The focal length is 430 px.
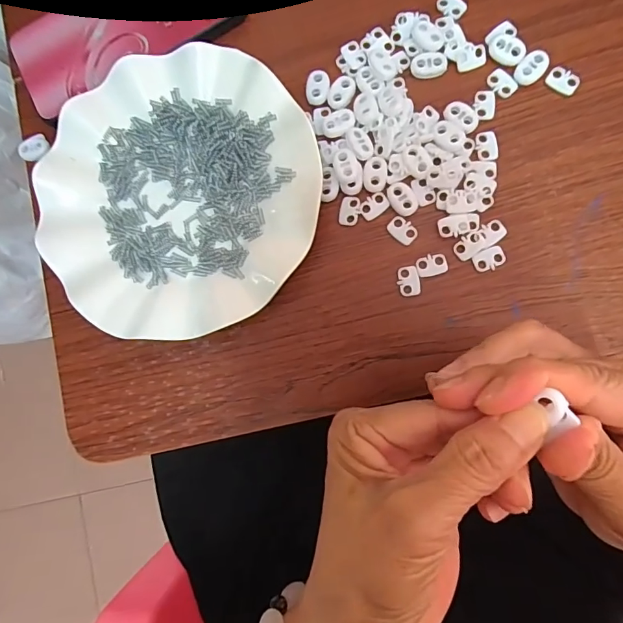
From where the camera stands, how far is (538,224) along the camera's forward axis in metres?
0.266

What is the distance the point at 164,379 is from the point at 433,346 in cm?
17.8

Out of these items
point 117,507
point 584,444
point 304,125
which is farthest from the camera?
point 117,507

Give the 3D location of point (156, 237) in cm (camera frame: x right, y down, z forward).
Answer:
(-10.5, -5.0, 29.2)

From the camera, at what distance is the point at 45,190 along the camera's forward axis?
11.40 inches

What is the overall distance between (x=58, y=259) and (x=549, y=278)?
31.1cm

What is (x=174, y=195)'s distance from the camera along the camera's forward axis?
293 mm

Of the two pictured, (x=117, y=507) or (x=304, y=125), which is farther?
(x=117, y=507)

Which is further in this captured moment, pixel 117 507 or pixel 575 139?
pixel 117 507

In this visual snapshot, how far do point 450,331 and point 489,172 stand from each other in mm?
103

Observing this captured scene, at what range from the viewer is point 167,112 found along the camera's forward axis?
291 millimetres

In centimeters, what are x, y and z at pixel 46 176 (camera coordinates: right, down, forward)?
(-17.8, -9.1, 28.9)

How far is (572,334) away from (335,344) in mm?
142

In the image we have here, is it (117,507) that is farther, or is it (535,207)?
(117,507)

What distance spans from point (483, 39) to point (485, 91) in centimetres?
3.5

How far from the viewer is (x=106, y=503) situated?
84.3 cm

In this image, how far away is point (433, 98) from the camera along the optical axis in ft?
0.912

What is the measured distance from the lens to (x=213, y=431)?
281 millimetres

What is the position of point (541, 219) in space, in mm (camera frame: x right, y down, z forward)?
(142, -57, 266)

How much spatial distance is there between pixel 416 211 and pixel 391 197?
0.018 meters

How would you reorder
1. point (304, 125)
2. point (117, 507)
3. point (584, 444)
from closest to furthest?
point (584, 444)
point (304, 125)
point (117, 507)

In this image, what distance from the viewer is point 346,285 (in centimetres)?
27.8

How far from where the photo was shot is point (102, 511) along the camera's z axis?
2.746 feet
